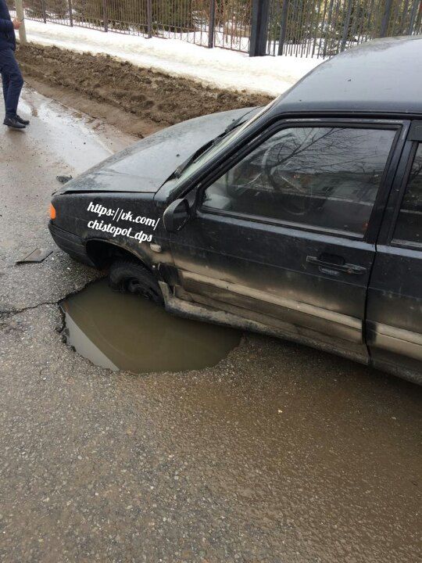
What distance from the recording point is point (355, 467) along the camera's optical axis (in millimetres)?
2441

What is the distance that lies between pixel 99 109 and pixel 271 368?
7030mm

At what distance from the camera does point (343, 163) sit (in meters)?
2.35

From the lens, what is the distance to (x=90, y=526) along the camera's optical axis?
7.17ft

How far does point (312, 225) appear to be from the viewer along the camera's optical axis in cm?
243

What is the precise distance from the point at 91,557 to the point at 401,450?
1673 mm

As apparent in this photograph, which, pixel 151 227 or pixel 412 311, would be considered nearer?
pixel 412 311

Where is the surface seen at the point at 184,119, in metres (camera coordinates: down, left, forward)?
(-2.55, 0.42, 7.27)

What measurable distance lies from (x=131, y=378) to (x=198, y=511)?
1022 mm

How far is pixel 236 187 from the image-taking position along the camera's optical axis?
2.65 metres

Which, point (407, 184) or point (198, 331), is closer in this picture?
point (407, 184)

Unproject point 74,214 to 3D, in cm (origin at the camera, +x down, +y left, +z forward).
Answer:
(-49, 101, 342)

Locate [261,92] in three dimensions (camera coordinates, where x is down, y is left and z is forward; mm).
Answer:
(-3149, -841, 7703)

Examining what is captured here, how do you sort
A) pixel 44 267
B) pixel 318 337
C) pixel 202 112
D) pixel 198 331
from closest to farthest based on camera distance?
pixel 318 337
pixel 198 331
pixel 44 267
pixel 202 112

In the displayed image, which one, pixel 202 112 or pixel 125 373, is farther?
pixel 202 112

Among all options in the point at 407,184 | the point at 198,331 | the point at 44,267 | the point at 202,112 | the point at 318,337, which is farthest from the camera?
the point at 202,112

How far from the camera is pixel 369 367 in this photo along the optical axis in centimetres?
279

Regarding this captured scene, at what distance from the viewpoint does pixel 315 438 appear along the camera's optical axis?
2.60 metres

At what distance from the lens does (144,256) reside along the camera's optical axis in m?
3.13

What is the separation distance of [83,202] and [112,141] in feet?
13.6

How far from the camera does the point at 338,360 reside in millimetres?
3084

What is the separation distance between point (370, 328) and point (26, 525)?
6.42ft

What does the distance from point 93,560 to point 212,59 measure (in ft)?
32.5
